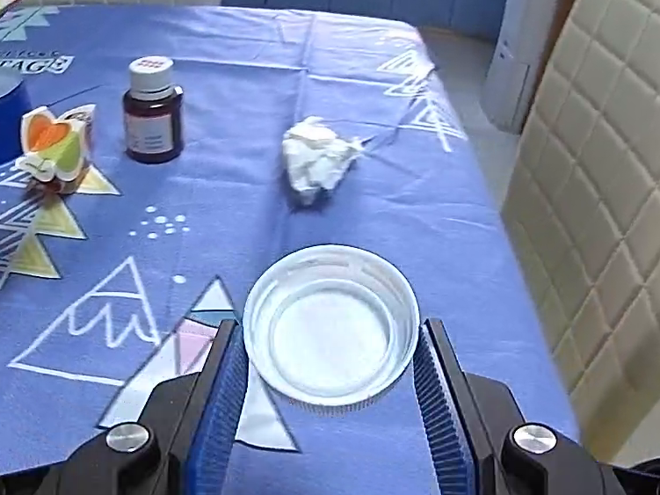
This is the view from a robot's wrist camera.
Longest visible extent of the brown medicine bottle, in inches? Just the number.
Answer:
3.0
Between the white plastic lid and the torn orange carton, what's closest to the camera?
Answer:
white plastic lid
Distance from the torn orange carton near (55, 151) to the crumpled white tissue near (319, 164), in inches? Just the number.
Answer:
6.8
